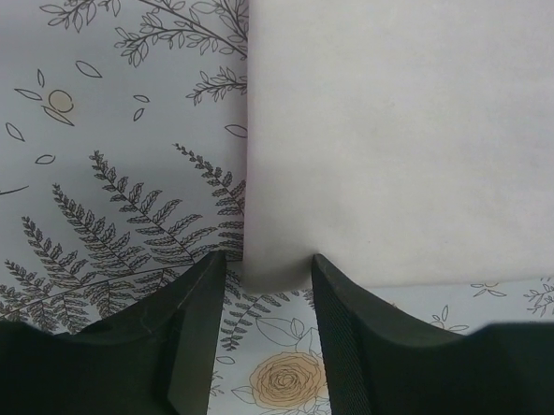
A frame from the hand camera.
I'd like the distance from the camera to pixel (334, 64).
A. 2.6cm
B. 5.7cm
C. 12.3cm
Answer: C
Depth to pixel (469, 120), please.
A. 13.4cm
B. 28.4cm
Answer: A
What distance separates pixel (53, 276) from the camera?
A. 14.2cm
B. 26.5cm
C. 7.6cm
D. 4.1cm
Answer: A
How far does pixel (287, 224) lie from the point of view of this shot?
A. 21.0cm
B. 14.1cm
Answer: B
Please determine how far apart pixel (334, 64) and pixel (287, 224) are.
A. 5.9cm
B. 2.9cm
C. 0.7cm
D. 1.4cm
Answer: A
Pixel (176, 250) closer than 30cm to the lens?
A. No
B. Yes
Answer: B
